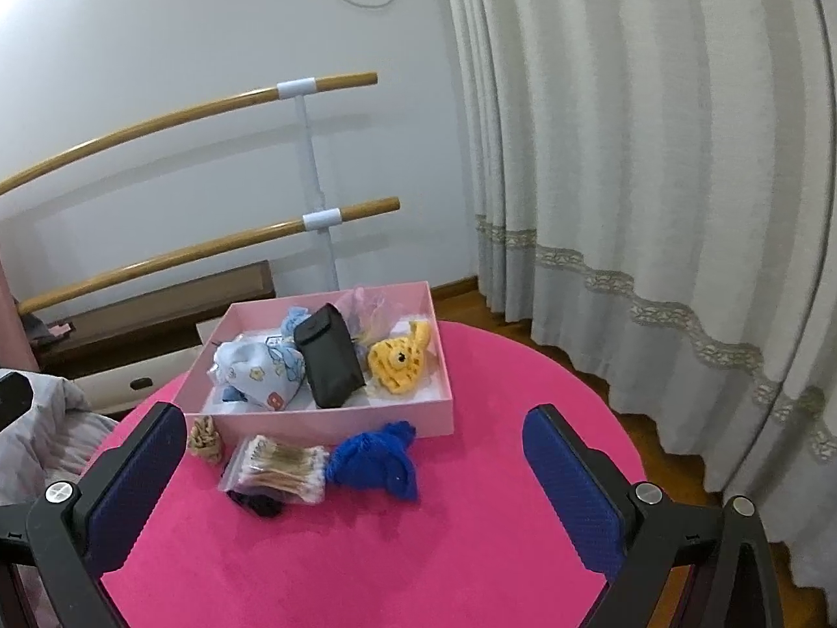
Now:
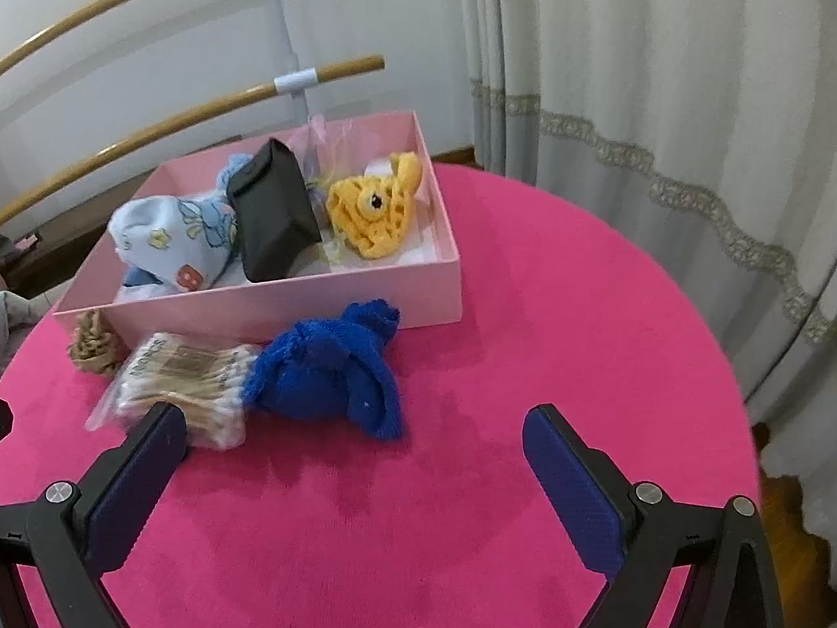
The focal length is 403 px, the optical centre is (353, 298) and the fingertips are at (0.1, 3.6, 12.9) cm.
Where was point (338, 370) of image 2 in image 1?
[382, 460]
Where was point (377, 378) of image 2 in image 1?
[404, 465]
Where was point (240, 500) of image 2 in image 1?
[318, 535]
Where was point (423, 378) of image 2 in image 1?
[428, 467]
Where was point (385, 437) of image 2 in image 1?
[408, 497]
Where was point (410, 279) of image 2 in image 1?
[422, 409]
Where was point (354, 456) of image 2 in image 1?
[388, 509]
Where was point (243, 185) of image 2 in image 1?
[308, 337]
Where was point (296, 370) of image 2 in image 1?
[359, 460]
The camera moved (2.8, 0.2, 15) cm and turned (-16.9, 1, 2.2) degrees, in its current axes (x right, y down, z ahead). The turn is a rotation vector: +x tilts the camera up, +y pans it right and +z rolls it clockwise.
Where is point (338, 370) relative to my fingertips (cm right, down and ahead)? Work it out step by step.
Same point in image 1: (382, 460)
Lens distortion: too large to triangulate
Estimated depth ≈ 18.3 cm
Right of the camera = (x - centre x) · depth / focal length = (338 - 353) · 18.3 / 403 = -0.7 cm
Down from the camera = (y - centre y) · depth / focal length = (370 - 298) · 18.3 / 403 = 3.3 cm
Offset = (right, down, depth) - fingertips = (-0.7, 3.3, 18.3) - (0.1, 3.6, 12.9) = (-0.8, -0.3, 5.4) cm
Between the fingers? no
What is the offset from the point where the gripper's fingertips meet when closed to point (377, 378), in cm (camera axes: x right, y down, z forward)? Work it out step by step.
Same point in image 1: (404, 465)
Lens distortion: too large to triangulate
Estimated depth ≈ 18.1 cm
Right of the camera = (x - centre x) · depth / focal length = (377 - 353) · 18.1 / 403 = 1.1 cm
Down from the camera = (y - centre y) · depth / focal length = (378 - 298) · 18.1 / 403 = 3.6 cm
Offset = (right, down, depth) - fingertips = (1.1, 3.6, 18.1) - (0.1, 3.6, 12.9) = (1.0, 0.0, 5.2) cm
Between the fingers? no
